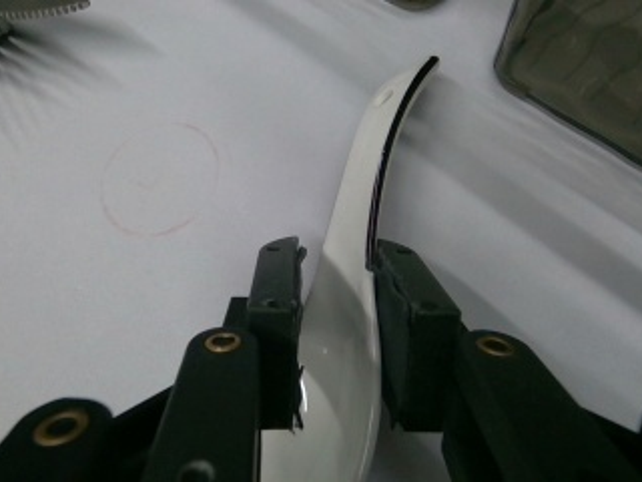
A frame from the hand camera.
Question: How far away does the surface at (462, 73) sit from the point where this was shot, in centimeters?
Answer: Approx. 13.1cm.

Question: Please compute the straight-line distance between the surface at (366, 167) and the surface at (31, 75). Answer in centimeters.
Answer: Approx. 13.4cm.

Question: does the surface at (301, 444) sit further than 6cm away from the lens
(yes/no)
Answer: Yes.

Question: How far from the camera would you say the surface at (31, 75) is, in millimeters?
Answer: Approx. 153mm.

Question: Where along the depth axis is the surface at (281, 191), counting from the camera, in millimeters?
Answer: Approx. 124mm.

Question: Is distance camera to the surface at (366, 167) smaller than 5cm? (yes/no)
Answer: No.

